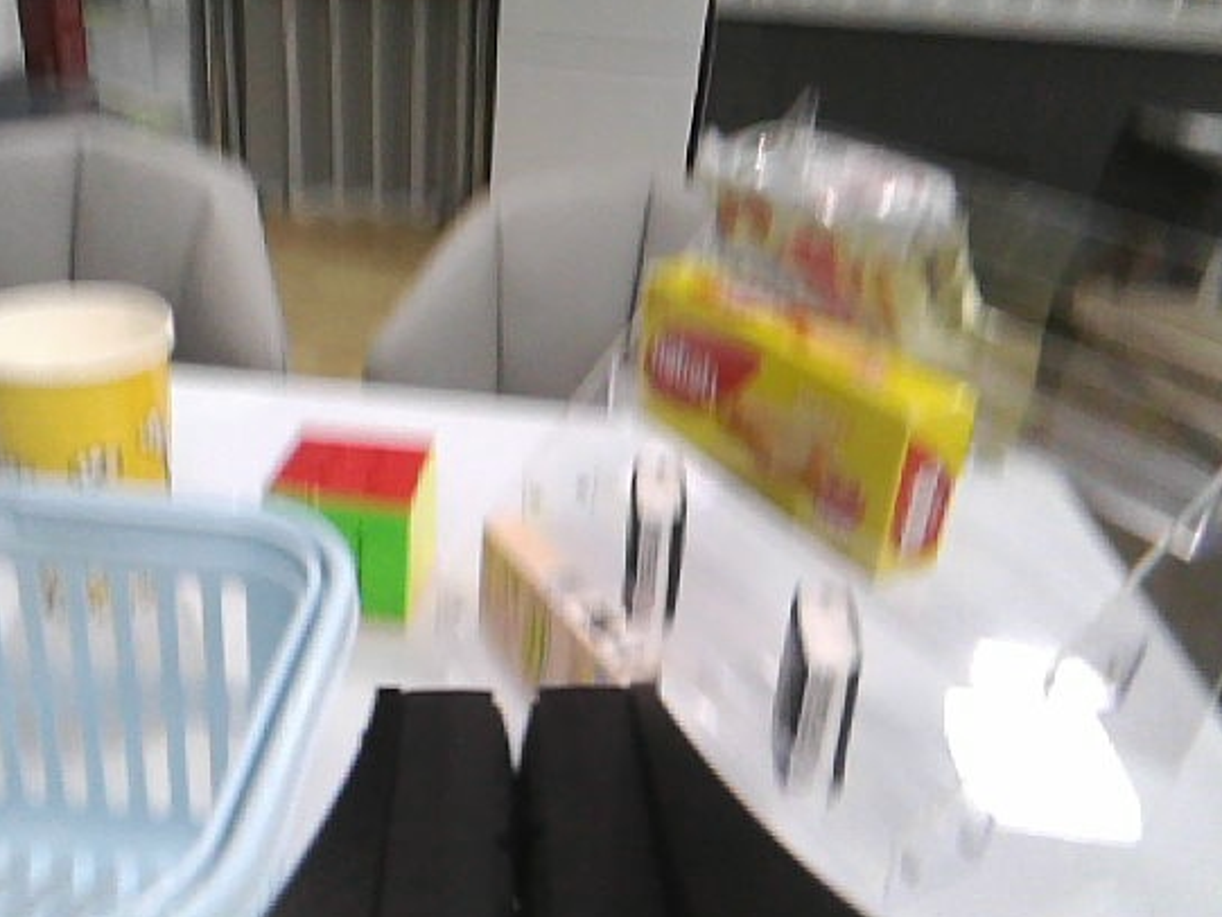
**Question:** Please, the length of the tissue? No need to be exact.
**Answer:** I make the tissue about 8 centimetres.

**Question:** Measure the width of the tissue from the image. No need to be exact.
**Answer:** 3 centimetres wide.

**Question:** Can you tell how far the colour cube is from the camera? No need to be exact.
**Answer:** The depth is 64 centimetres.

**Question:** Report the point-to-point distance between the tissue @ (816, 692) and the yellow nabati box @ (812, 416). No need to be exact.
**Answer:** They're about 13 centimetres apart.

**Question:** How far is the colour cube @ (360, 509) from the tan box @ (536, 599)? No need to be exact.
**Answer:** The distance is about 12 centimetres.

